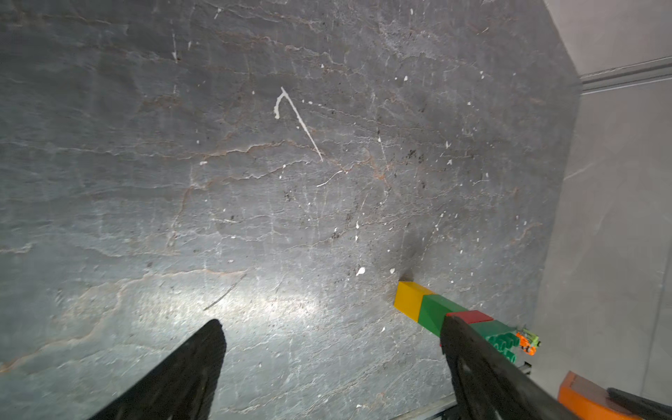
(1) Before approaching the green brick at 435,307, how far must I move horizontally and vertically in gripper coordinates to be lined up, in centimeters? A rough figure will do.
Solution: right by 11 cm, down by 13 cm
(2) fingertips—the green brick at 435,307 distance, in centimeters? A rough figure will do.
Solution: approximately 21 cm
